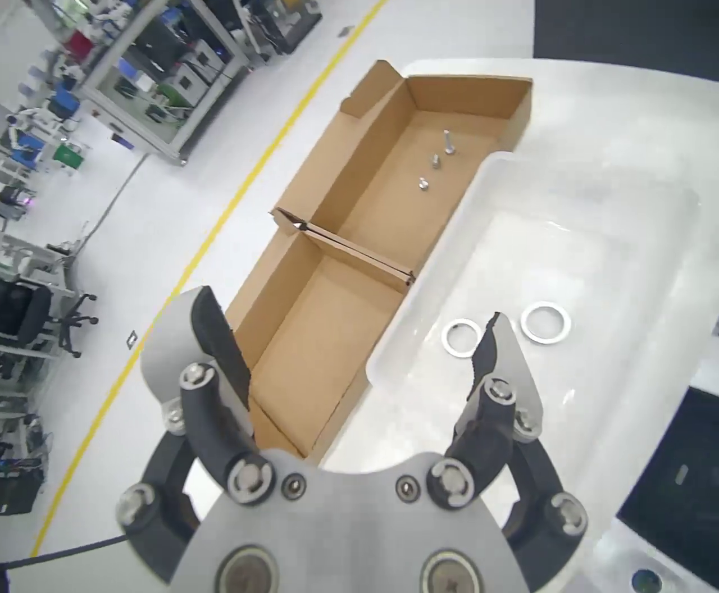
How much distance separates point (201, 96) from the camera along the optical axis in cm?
240.0

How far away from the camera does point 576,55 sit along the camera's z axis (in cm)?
80.0

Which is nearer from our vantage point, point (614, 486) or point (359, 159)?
point (614, 486)

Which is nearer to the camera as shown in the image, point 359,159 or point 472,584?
point 472,584

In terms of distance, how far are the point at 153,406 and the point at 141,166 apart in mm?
2896

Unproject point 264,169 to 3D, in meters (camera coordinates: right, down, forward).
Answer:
(-0.626, -0.953, 1.921)

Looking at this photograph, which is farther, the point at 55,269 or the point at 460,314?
the point at 55,269

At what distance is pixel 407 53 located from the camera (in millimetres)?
1648

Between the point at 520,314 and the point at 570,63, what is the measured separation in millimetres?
428

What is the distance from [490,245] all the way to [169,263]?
7.903 feet

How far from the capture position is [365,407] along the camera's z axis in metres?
0.372

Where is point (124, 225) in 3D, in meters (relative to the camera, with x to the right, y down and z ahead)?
(-2.402, -0.798, 2.732)

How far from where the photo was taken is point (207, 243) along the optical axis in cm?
194.8

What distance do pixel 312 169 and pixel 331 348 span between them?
1.472ft

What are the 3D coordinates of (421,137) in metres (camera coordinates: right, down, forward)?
(0.128, -0.293, 0.475)

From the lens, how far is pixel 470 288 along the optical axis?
0.358 metres

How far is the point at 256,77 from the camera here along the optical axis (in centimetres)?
246.3

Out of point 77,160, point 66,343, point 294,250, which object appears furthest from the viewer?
point 77,160

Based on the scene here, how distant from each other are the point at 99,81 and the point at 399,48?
2.265 meters

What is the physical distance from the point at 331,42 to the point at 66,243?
3982mm

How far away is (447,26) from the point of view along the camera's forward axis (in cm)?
157.4

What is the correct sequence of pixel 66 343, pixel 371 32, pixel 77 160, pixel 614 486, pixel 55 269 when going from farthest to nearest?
pixel 77 160 > pixel 55 269 > pixel 66 343 > pixel 371 32 > pixel 614 486

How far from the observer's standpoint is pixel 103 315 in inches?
93.08
